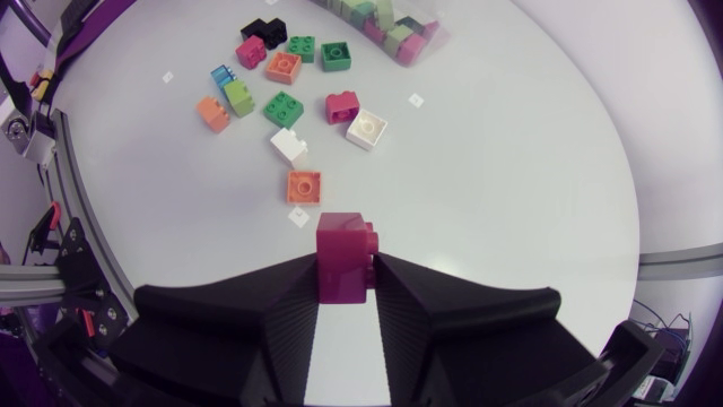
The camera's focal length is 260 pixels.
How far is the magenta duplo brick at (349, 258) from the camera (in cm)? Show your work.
Physical size: about 2.1 cm
Opposite edges: (316, 258), (372, 258)
Apparent size = 372 - 316 = 56 px
Distance = focal length * physical size / apparent size = 260 * 2.1 / 56 = 9.8 cm
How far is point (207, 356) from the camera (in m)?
0.037
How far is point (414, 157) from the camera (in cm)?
28.1
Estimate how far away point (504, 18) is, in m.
0.366
